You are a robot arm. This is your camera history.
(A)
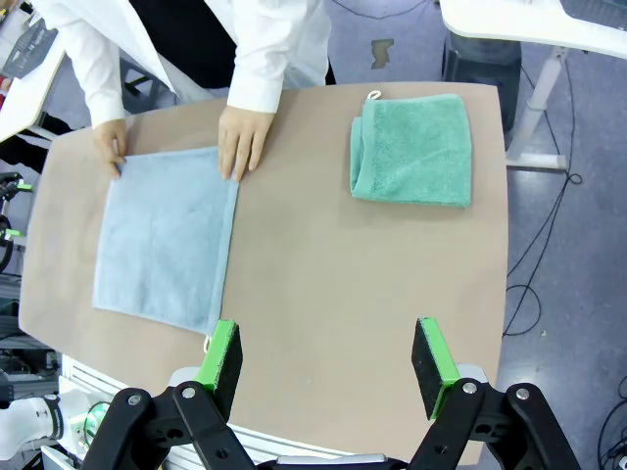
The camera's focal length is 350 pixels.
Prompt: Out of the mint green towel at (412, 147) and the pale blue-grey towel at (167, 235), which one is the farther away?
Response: pale blue-grey towel

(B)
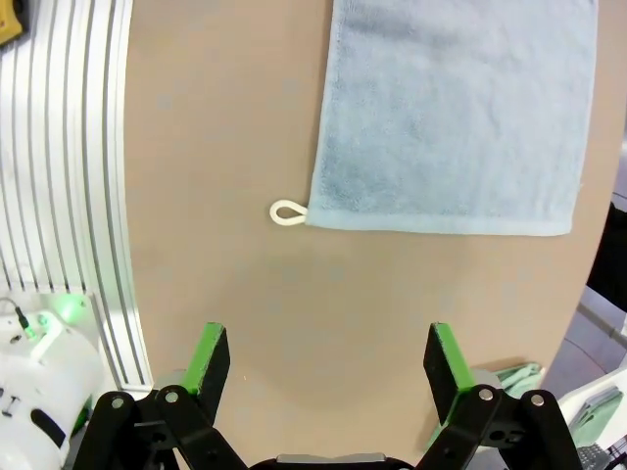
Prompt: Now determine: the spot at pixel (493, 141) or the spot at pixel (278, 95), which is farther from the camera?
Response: spot at pixel (493, 141)

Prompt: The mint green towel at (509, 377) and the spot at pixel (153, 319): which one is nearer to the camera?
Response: spot at pixel (153, 319)

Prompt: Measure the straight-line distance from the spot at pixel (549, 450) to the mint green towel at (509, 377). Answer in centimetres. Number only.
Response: 45.9

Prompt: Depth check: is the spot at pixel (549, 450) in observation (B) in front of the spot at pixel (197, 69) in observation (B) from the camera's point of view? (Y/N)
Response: Y

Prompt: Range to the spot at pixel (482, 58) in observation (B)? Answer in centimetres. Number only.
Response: 28.2

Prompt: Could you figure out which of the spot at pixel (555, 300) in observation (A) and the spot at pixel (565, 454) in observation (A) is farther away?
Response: spot at pixel (555, 300) in observation (A)

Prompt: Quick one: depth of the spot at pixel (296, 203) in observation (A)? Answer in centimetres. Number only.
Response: 56.9

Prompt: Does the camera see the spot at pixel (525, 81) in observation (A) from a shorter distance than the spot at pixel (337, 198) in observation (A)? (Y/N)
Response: N

